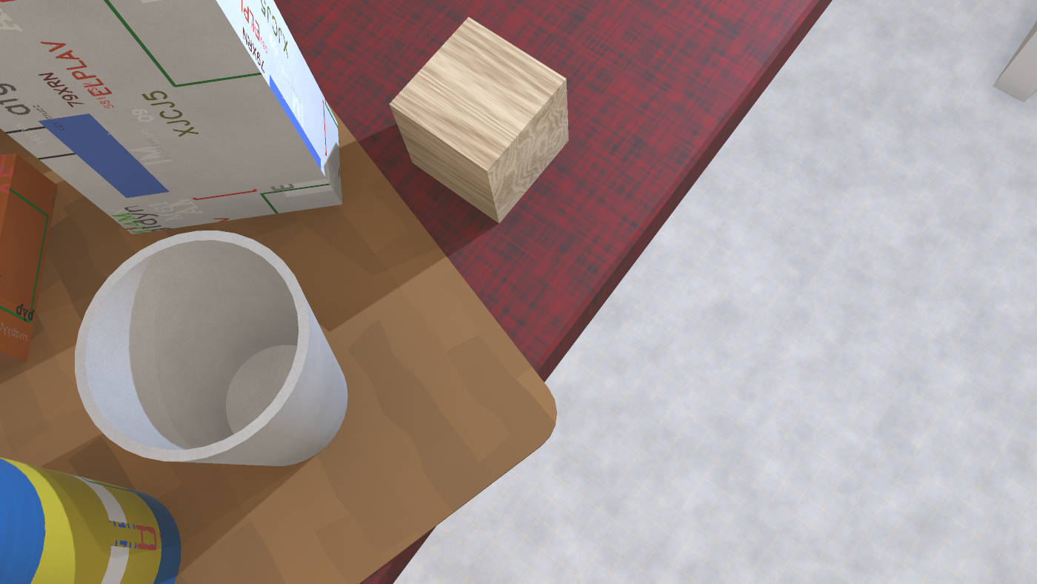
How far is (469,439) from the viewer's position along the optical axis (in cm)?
30.5

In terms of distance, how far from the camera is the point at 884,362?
119.4 cm

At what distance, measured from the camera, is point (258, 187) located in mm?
317

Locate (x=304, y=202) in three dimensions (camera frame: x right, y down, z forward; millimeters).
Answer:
(-81, -34, 333)

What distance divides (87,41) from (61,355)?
0.14 m

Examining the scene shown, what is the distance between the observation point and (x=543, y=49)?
0.36 metres

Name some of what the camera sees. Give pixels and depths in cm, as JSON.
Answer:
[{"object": "block", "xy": [484, 118], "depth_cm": 29.8}]

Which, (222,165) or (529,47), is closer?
(222,165)

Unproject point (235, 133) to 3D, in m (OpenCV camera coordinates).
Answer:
(-0.090, -0.051, 0.281)

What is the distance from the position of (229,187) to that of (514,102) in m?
0.11

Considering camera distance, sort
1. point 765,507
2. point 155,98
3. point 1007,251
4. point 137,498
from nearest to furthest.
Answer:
point 155,98 → point 137,498 → point 765,507 → point 1007,251

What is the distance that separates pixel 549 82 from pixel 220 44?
111 millimetres

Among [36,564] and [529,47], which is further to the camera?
[529,47]

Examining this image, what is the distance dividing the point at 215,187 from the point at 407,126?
7.2 cm

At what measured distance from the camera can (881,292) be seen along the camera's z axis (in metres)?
1.23

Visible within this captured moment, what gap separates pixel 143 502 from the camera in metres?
0.29

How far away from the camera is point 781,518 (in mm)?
1138

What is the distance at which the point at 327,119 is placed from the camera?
0.33 m
